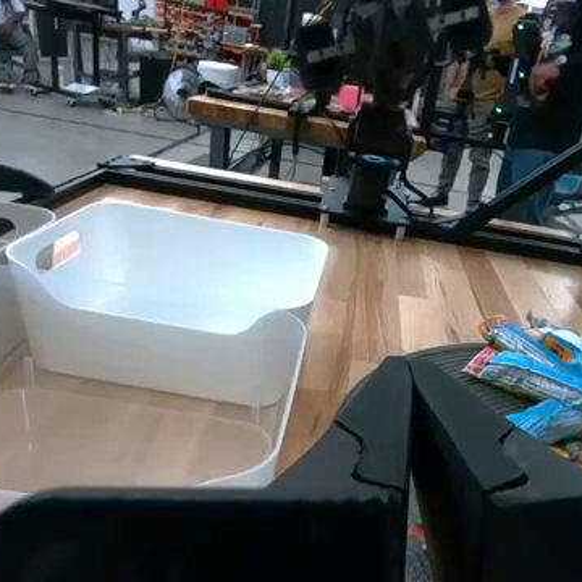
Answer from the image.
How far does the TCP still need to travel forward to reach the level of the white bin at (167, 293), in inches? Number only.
13.1
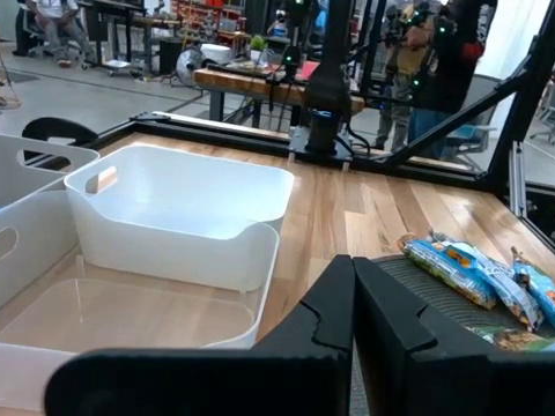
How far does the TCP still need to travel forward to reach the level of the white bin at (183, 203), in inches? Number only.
13.2
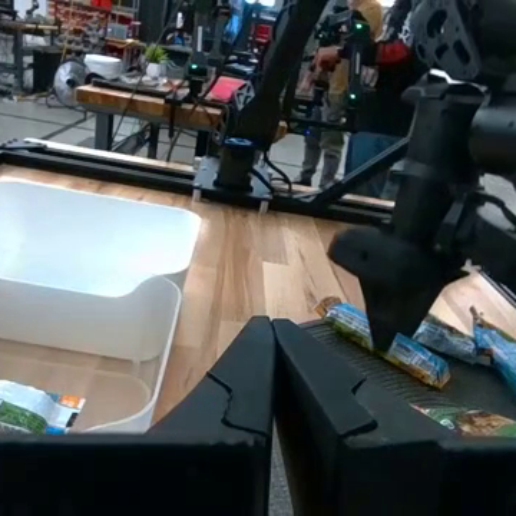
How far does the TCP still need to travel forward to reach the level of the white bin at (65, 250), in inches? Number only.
13.1
